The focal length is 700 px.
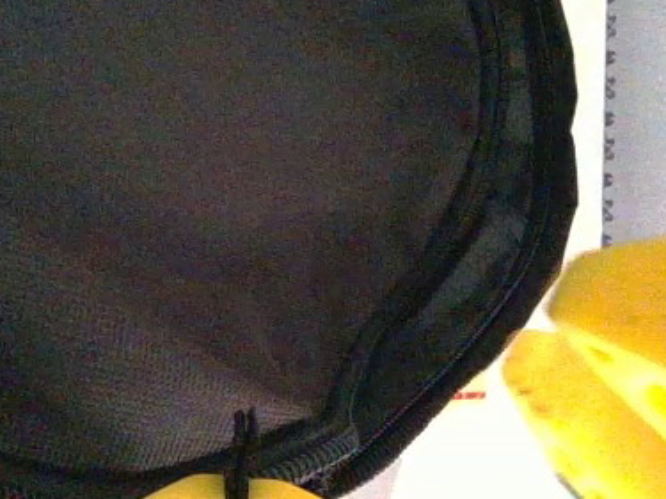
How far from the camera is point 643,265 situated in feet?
0.432

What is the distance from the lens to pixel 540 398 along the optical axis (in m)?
0.180

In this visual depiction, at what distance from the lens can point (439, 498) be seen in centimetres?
46.5

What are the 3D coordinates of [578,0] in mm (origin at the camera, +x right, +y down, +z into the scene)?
(196, -201, 601)

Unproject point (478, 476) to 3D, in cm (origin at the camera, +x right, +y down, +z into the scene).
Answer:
(9.9, 15.8, 49.9)

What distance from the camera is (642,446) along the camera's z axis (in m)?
0.175

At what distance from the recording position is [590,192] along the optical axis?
2.038 ft

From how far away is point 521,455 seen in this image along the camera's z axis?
541 millimetres

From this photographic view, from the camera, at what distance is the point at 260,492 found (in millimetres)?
85

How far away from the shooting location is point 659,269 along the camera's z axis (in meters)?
0.128

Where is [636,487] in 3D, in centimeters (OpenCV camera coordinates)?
(7.0, 5.5, 17.2)

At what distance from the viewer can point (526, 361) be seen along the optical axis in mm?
185
